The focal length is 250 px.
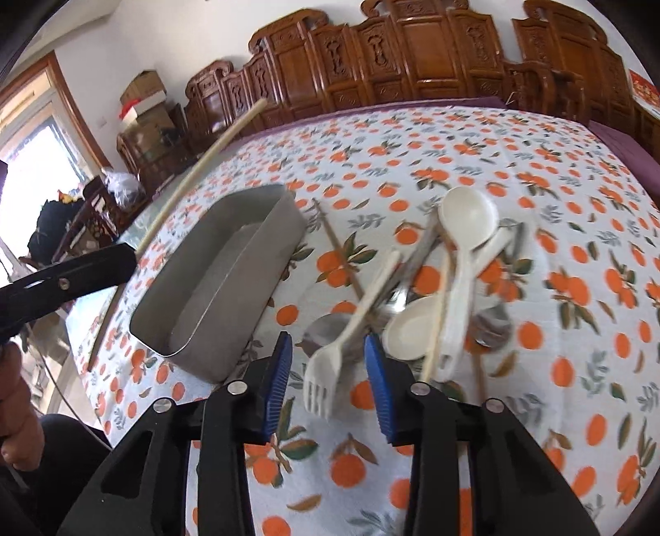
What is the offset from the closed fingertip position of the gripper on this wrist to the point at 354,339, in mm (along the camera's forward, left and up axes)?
(41, -17, -5)

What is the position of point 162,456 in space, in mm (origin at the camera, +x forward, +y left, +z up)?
(45, 45, -48)

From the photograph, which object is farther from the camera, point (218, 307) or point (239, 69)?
point (239, 69)

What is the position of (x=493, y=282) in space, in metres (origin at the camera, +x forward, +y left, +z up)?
(0.165, -0.126, -0.003)

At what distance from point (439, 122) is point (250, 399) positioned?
529 millimetres

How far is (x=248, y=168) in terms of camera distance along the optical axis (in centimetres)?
52.1

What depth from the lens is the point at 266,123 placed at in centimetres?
131.7

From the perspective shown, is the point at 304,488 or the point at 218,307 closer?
the point at 304,488

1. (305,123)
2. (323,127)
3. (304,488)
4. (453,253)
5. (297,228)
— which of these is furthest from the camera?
(305,123)

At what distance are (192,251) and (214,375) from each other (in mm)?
162

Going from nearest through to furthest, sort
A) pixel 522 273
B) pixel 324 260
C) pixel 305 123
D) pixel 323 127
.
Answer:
pixel 522 273
pixel 324 260
pixel 323 127
pixel 305 123

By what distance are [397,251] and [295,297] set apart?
97mm

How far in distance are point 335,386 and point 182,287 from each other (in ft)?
0.708

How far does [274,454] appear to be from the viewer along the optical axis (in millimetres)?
136

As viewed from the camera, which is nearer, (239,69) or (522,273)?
(522,273)

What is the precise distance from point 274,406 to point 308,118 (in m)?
1.416

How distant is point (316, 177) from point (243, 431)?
0.361 meters

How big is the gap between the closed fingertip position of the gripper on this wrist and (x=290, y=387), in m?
0.063

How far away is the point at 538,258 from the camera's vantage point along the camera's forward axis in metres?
0.160

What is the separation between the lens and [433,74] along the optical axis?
801 millimetres

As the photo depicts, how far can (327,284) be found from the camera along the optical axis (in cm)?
21.9

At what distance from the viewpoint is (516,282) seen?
157 millimetres

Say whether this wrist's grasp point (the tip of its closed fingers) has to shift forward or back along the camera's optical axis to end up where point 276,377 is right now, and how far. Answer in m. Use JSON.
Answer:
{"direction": "back", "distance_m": 0.040}

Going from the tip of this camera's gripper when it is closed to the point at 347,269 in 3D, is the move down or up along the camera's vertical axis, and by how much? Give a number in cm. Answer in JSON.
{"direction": "up", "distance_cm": 4.5}

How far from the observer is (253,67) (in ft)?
3.557

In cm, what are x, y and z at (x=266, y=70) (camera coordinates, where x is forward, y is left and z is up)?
(108.2, 36.2, 121.3)

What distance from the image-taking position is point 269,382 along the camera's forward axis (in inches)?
3.29
